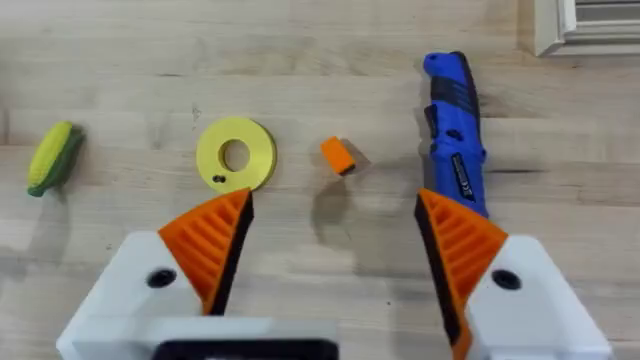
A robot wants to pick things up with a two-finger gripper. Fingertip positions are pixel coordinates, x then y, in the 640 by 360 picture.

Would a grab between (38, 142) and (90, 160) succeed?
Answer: Yes

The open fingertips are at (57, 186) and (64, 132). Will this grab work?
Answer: No

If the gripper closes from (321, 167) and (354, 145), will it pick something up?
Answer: Yes

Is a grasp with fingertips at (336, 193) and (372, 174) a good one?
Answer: No

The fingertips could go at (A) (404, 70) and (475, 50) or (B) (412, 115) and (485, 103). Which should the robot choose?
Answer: B

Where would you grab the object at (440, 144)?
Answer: [[417, 135], [485, 127]]

